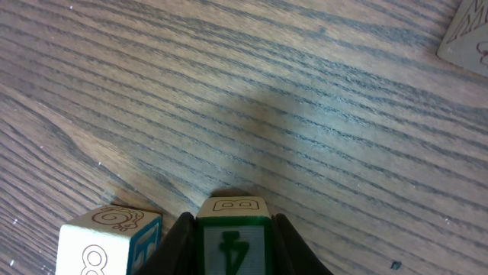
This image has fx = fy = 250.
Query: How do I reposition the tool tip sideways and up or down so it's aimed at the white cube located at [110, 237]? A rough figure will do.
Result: 52 mm to the left, 6 mm down
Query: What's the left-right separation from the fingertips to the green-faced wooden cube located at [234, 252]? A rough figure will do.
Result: 2 mm to the left
